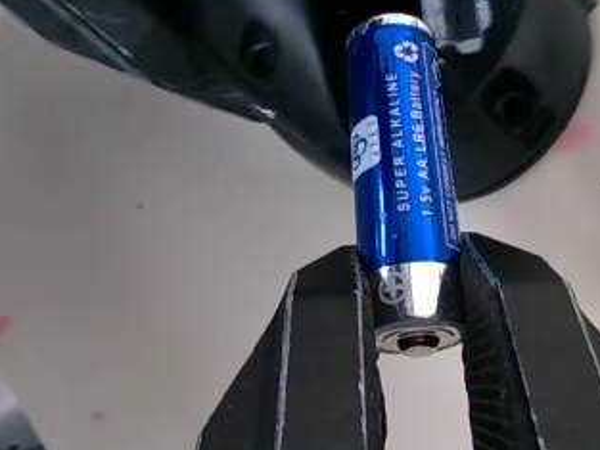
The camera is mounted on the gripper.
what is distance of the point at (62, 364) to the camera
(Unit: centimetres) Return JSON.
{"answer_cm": 17}
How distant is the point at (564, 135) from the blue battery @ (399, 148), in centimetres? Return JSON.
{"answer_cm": 5}
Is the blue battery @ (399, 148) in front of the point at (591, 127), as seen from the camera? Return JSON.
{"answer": true}
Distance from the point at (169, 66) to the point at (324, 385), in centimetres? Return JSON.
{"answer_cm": 8}
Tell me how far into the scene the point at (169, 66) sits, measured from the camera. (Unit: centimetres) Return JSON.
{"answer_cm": 14}
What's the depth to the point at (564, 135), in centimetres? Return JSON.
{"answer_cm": 14}
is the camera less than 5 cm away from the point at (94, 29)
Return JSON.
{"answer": false}
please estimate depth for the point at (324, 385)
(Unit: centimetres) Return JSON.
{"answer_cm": 7}
